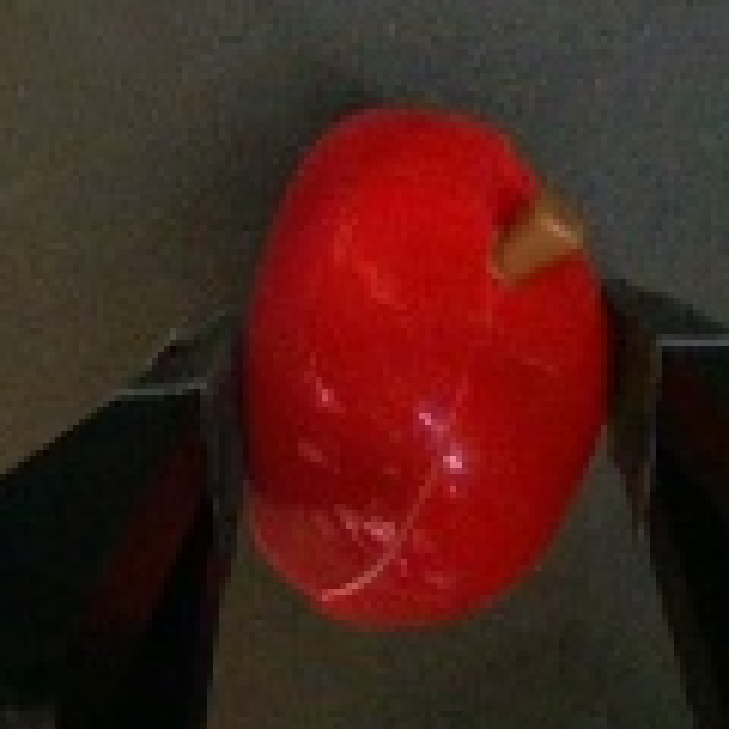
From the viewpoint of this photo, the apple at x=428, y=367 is 5 inches away.
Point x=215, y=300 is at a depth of 7 inches.
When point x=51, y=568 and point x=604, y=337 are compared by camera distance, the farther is point x=604, y=337.
